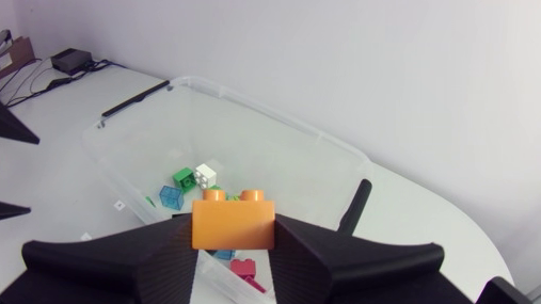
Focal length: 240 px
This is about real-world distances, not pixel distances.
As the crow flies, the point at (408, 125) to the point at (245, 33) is 40 cm.
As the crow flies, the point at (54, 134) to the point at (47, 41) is 118 cm.
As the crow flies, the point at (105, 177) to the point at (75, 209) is 23 cm.
